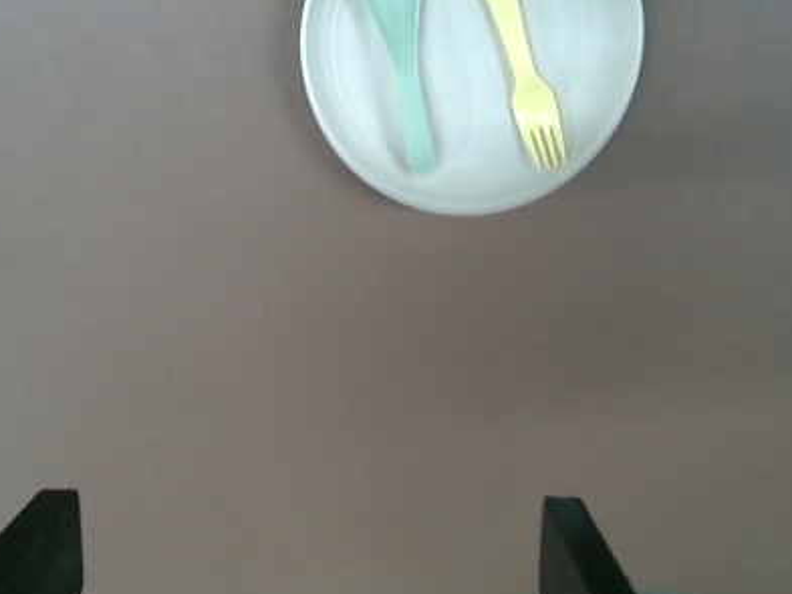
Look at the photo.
Find a plate. Give the pixel, then the depth in centimeters.
595,37, 47.3 cm
